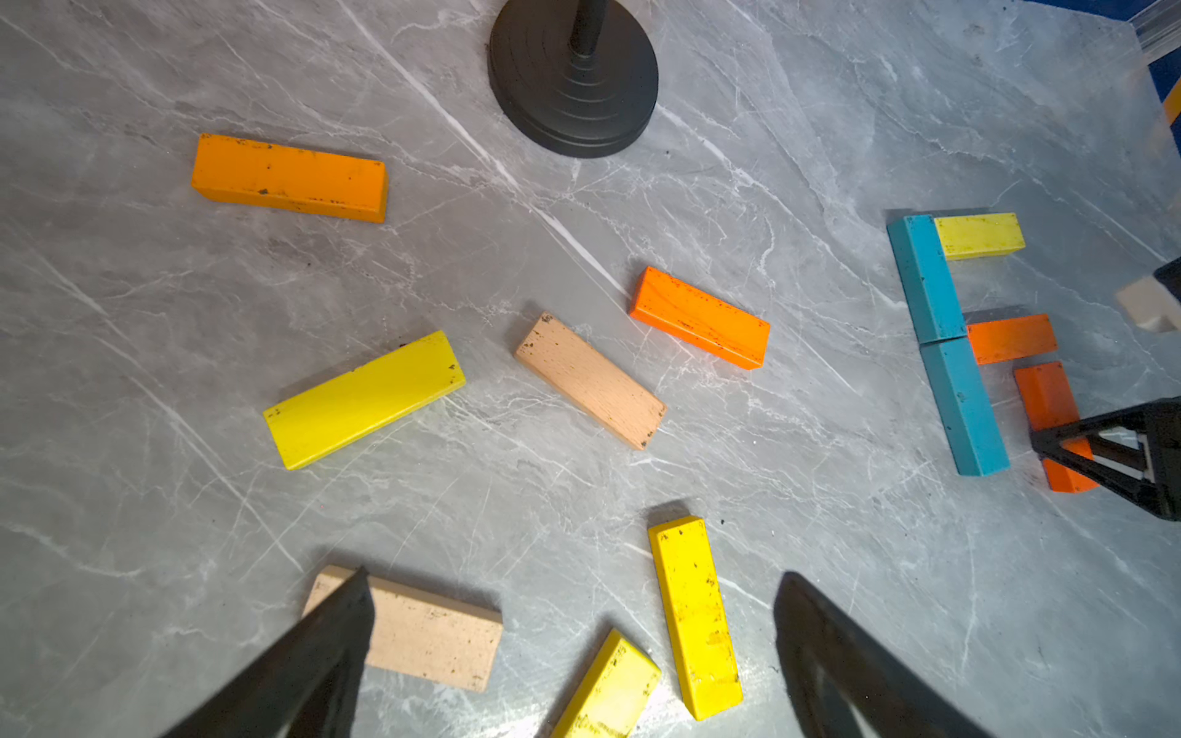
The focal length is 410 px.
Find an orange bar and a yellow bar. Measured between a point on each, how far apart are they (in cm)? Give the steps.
Orange bar: pixel (670, 305), depth ≈ 25.2 cm
Yellow bar: pixel (317, 421), depth ≈ 19.8 cm
Difference across the image ≈ 19.0 cm
Depth difference = 25.2 - 19.8 = 5.4 cm
Total distance = sqrt(difference across the image^2 + depth difference^2) = sqrt(19.0^2 + 5.4^2) = 19.8 cm
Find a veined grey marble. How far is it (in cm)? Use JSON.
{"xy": [182, 309], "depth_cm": 20.6}
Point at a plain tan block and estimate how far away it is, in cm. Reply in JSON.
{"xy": [437, 636], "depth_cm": 19.3}
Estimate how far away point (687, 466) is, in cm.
25.2
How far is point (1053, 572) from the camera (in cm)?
30.2
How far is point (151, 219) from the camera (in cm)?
20.9
